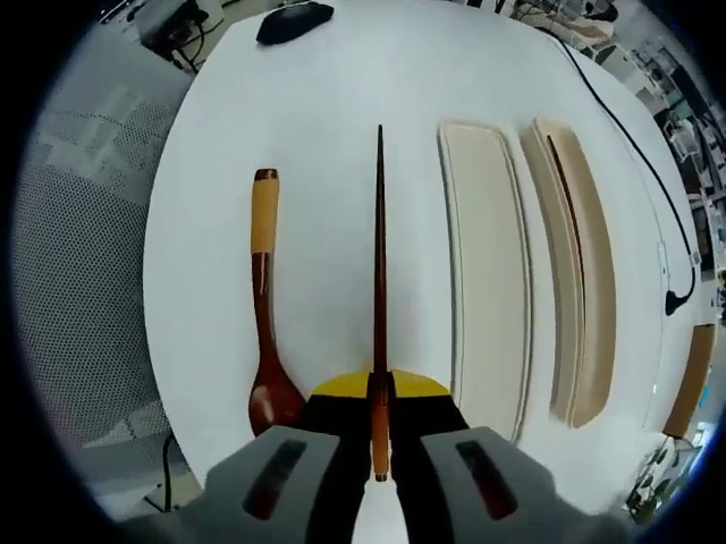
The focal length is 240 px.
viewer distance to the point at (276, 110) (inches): 5.8
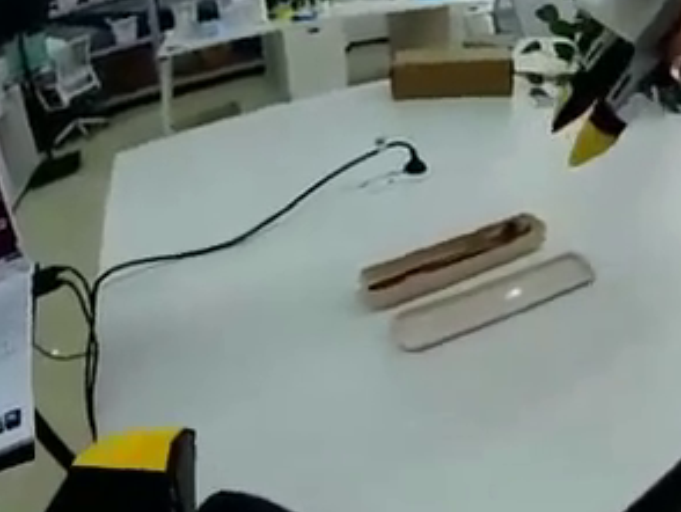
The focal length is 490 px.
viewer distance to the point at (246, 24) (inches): 109.1
